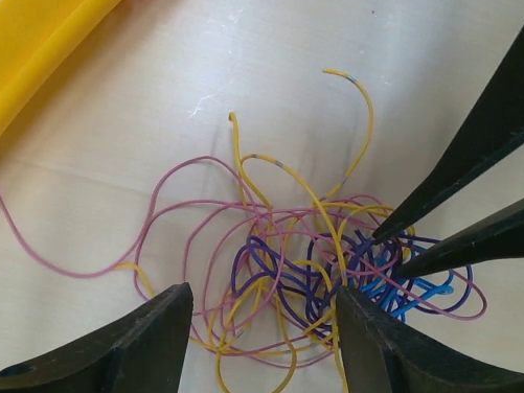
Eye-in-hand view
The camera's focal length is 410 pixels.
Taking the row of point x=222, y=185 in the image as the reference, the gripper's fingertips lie below it.
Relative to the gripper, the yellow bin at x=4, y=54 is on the left.
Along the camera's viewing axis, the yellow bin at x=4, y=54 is 14.1 cm out.
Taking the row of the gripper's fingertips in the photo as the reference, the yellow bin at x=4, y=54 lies above it.
